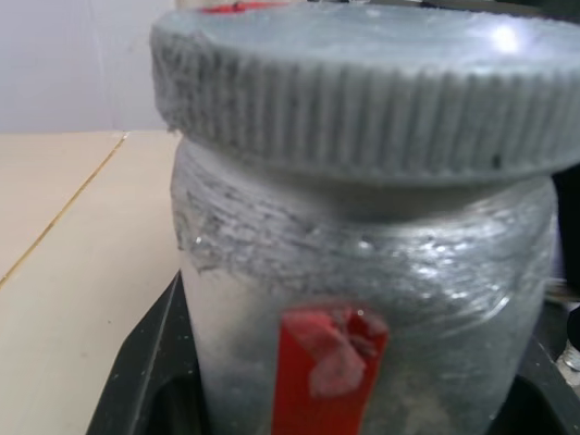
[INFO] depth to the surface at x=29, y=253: 34 cm.
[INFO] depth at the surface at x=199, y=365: 6 cm.
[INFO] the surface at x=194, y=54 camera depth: 5 cm.
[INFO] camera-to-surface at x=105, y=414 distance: 5 cm.
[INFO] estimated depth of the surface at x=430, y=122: 5 cm.
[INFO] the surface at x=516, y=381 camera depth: 6 cm.
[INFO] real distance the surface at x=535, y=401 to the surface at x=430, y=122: 4 cm.
